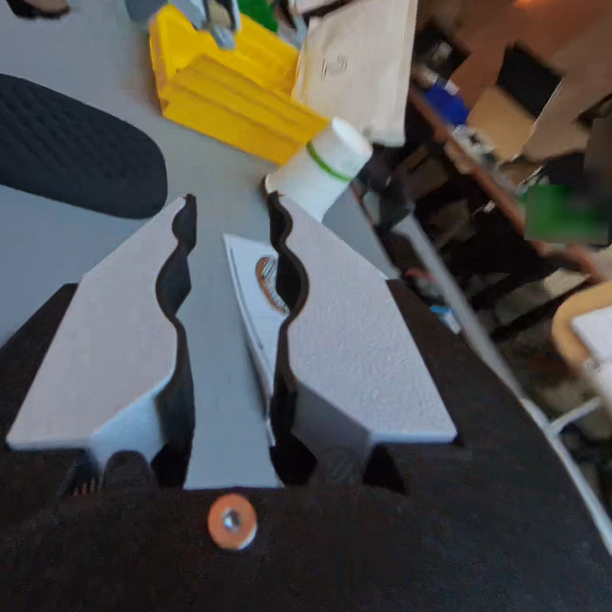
The distance between the lens and the point at [8, 318] is 23.6 centimetres.
As for the point at [246, 126] and the point at [500, 143], the farther away is the point at [500, 143].
Of the point at [466, 154] and the point at [451, 485], the lower depth value goes to the point at [451, 485].
The distance between the camera and the point at [313, 89] comes out to 59.4 centimetres.
The point at [295, 414] is at a depth of 7.7 centimetres.
